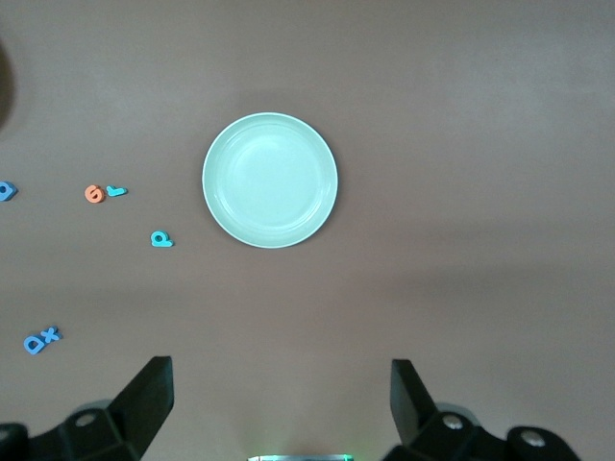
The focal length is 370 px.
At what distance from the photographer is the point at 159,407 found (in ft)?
0.45

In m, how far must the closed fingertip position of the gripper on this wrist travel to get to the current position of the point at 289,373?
0.52

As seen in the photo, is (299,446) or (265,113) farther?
(299,446)

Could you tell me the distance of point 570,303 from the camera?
61.7cm

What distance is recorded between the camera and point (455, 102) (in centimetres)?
54.4

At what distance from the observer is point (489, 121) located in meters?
0.55

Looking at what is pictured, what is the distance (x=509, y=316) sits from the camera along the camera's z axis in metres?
0.62

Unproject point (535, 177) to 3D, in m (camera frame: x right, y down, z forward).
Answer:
(0.349, -0.085, 0.569)

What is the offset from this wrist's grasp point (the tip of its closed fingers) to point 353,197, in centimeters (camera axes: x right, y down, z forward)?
(7.8, -11.3, 41.2)

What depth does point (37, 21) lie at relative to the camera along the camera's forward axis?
1.703 ft

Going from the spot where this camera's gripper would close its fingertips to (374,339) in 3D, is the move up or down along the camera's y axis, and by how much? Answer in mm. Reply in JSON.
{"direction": "down", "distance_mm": 123}

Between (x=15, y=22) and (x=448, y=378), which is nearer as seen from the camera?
(x=15, y=22)

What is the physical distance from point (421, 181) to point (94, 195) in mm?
502

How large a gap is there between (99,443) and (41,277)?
0.64 metres

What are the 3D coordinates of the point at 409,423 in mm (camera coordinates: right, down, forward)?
(33, 63, 121)

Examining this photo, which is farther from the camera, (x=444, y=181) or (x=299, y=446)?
(x=299, y=446)

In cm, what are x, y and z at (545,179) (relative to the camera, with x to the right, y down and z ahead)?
(36.4, -8.2, 57.0)

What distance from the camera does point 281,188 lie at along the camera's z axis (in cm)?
56.8

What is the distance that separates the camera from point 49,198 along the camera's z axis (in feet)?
1.89

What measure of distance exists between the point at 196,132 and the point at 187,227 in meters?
0.15

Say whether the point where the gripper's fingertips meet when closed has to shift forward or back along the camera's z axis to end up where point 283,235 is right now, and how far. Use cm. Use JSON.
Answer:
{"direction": "forward", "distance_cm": 41.0}

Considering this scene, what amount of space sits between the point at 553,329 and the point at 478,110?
1.286ft

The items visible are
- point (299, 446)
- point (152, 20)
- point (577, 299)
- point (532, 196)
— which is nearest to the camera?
point (152, 20)

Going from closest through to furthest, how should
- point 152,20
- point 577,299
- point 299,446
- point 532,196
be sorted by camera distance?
1. point 152,20
2. point 532,196
3. point 577,299
4. point 299,446

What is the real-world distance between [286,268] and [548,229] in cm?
42.2

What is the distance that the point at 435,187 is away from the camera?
57.3 cm

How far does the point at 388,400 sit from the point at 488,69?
0.56m
